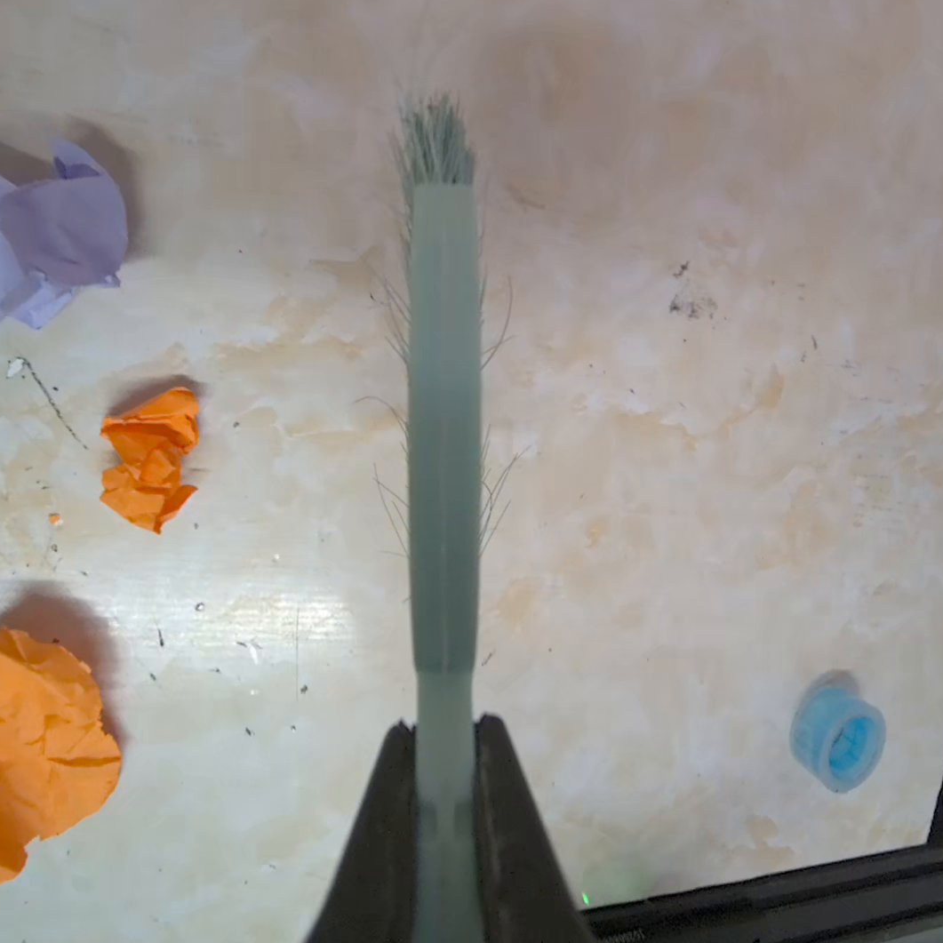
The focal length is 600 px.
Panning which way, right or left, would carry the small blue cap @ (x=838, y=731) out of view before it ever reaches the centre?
Left
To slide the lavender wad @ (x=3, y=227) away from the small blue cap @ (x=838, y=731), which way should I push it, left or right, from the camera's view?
Left
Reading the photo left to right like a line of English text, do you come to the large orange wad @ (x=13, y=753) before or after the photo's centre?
Before
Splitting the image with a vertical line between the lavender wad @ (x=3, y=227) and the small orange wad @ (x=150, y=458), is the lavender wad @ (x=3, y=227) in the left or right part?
Left
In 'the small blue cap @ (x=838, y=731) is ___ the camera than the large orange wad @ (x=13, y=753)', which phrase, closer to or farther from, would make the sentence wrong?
Closer to
